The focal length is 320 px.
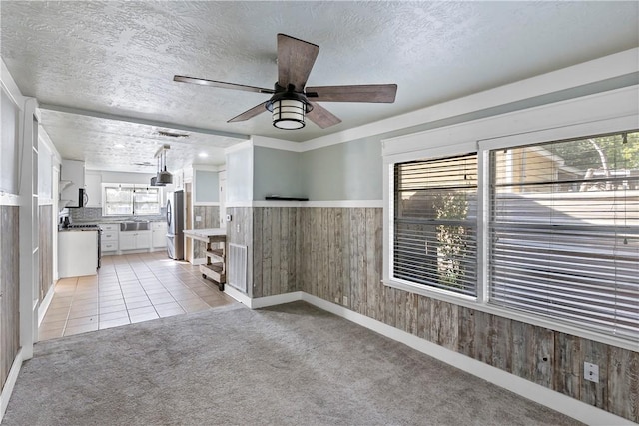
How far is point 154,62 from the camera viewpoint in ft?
7.27

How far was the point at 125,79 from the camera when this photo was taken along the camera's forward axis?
99.0 inches

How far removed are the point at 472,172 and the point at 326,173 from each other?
6.71 feet

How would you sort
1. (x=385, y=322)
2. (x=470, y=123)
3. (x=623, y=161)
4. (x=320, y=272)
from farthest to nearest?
(x=320, y=272)
(x=385, y=322)
(x=470, y=123)
(x=623, y=161)

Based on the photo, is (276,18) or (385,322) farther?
(385,322)

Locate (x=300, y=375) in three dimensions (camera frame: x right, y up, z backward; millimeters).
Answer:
(-169, -1408, -2738)

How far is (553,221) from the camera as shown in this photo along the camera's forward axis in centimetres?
236

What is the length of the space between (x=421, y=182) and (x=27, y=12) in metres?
3.16

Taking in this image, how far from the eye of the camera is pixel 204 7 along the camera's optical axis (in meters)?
1.60

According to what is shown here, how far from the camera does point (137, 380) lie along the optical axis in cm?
264

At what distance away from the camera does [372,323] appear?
3.73 m

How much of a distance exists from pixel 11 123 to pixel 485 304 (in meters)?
4.26

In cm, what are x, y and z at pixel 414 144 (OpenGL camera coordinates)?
(98, 70, -325)

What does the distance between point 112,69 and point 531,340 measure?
12.3ft

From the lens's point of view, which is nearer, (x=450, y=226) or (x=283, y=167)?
(x=450, y=226)

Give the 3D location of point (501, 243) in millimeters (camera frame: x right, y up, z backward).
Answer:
(1528, -255, -2646)

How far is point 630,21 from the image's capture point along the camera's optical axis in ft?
5.58

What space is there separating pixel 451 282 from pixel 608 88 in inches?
73.5

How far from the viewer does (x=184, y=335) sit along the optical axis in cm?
355

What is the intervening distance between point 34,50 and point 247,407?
9.27 feet

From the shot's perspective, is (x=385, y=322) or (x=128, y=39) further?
(x=385, y=322)

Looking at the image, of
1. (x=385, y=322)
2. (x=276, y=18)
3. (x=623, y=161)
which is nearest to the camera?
(x=276, y=18)

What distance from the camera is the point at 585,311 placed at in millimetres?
2193
